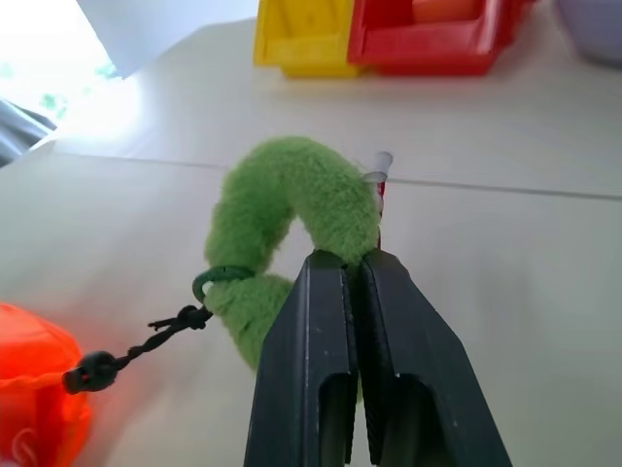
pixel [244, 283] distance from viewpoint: 10.8 cm.
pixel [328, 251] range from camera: 9.2 cm.
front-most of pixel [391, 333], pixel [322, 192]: Pixel [391, 333].
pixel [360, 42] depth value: 33.6 cm.
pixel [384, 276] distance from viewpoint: 7.8 cm.
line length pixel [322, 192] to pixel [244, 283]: 3.5 cm.
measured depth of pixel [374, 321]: 6.8 cm.
